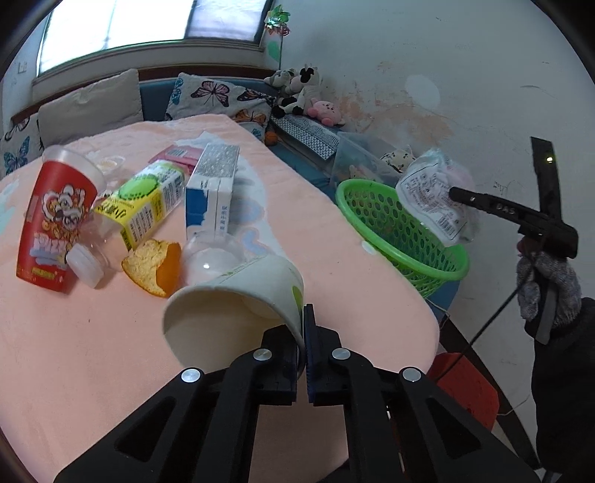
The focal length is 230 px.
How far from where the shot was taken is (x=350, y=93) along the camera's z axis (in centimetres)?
102.4

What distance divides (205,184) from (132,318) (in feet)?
0.417

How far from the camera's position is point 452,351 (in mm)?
939

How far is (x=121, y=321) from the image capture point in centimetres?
13.7

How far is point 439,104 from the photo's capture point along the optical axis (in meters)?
0.688

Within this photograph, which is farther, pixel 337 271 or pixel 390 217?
pixel 390 217

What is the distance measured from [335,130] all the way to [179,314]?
48.51 inches

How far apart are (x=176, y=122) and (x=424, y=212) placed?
56.2 cm

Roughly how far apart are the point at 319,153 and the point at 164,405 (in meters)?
1.108

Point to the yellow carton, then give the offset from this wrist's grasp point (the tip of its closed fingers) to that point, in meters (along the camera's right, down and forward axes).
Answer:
(145, 204), offset (-0.138, -0.079, 0.044)

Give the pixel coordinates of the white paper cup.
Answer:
(238, 301)

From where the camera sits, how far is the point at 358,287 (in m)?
0.227

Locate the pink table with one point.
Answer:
(93,372)

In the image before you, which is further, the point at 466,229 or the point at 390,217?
the point at 390,217

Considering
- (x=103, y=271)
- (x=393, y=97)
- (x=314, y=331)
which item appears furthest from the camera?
(x=393, y=97)

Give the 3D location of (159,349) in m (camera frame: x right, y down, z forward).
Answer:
(-0.100, 0.071, 0.135)

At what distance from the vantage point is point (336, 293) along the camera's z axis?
0.708ft

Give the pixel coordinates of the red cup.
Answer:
(56, 219)

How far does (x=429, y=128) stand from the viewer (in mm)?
778

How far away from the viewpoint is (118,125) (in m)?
0.702

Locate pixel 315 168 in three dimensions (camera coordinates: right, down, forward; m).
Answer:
(0.095, -0.423, 1.101)
